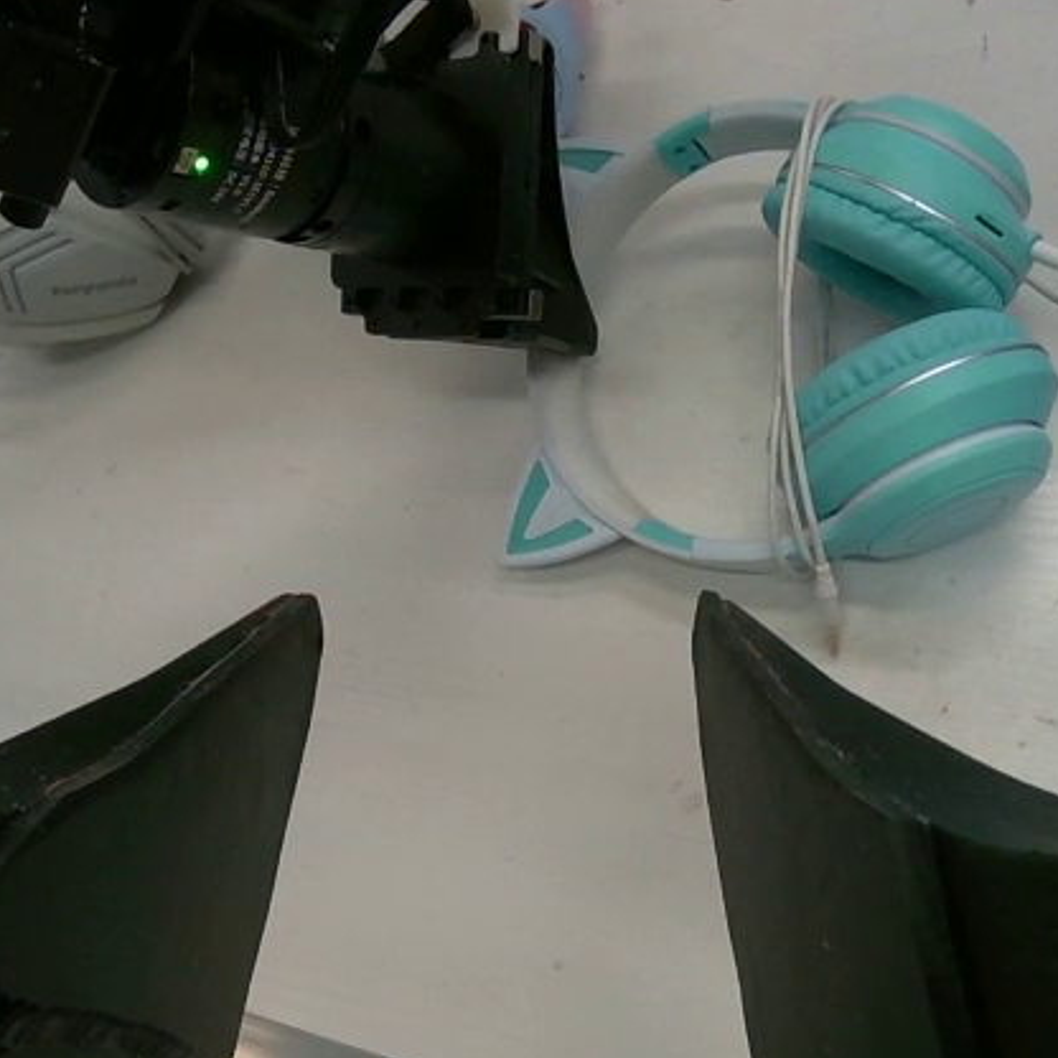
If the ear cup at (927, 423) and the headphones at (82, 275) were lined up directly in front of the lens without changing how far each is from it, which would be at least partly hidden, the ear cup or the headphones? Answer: the headphones
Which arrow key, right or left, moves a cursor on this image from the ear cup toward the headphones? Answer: left
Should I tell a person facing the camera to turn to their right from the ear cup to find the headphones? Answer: yes
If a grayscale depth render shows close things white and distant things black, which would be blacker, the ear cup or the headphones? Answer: the headphones
